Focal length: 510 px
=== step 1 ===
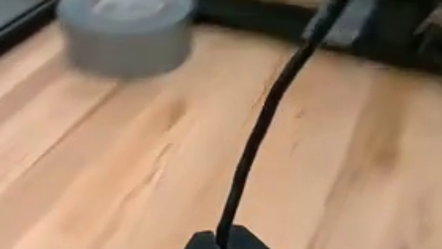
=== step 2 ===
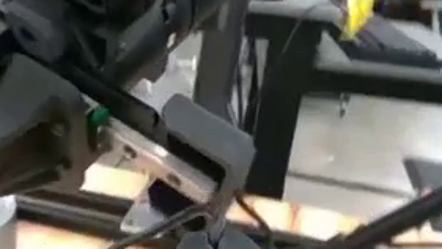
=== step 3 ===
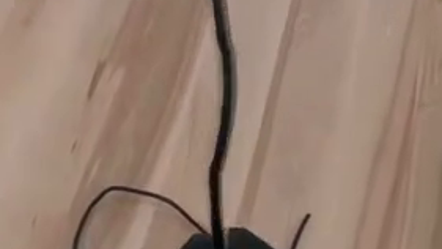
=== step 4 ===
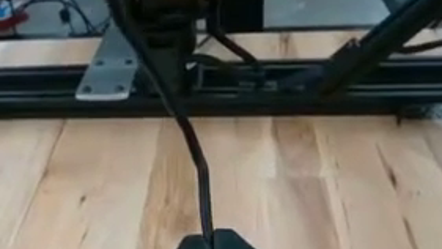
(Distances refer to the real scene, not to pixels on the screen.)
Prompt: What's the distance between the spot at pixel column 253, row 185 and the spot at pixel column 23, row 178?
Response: 185 millimetres

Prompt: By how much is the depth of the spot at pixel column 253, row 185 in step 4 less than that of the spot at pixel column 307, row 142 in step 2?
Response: 2648 millimetres

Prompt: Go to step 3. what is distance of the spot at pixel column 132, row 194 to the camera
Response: 279 millimetres

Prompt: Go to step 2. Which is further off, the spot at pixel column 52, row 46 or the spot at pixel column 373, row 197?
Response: the spot at pixel column 373, row 197

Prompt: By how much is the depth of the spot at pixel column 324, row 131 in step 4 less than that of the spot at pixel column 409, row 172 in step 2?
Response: 2380 millimetres

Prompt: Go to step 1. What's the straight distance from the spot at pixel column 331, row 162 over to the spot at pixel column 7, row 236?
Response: 253 millimetres

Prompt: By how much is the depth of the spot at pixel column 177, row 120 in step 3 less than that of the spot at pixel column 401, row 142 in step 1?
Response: 137 millimetres

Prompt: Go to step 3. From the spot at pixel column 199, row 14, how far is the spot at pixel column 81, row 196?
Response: 145 millimetres

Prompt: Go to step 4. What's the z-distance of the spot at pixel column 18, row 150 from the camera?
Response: 428 millimetres

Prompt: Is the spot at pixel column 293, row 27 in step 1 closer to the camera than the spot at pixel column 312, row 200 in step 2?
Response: yes

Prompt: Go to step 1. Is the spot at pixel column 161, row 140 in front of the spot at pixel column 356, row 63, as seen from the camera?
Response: yes

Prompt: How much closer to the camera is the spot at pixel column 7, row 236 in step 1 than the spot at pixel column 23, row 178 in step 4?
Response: 61 millimetres

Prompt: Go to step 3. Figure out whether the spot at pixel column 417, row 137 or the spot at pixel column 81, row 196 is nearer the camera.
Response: the spot at pixel column 81, row 196

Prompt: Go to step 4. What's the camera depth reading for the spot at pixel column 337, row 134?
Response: 443 millimetres

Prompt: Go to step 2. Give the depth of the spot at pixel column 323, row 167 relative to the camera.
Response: 2724 millimetres

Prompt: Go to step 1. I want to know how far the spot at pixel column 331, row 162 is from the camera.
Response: 417 millimetres

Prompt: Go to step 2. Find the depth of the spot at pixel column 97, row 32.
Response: 187 millimetres

